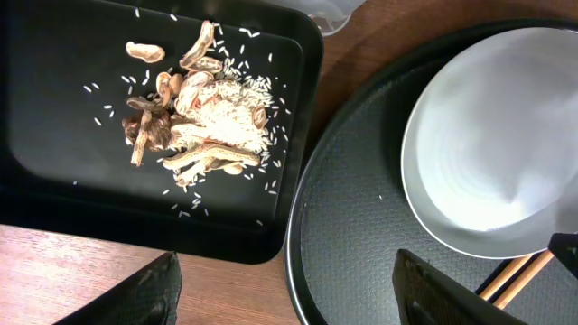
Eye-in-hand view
As far as I can tell, the point at x=112, y=58 is 0.233 m from the camera.
As far as I can tell, the point at x=278, y=157 is 0.253 m from the camera.
As far as I can tell, the point at x=349, y=241 is 0.269 m from the camera.
As far as I can tell, the point at x=129, y=223 is 0.249 m from the camera.
As far as I can tell, the point at x=213, y=134 is 0.234 m from the camera.
As far as I can tell, the point at x=464, y=115 is 0.246 m from the camera.
The range from the camera to the point at x=442, y=138 is 0.250 m.
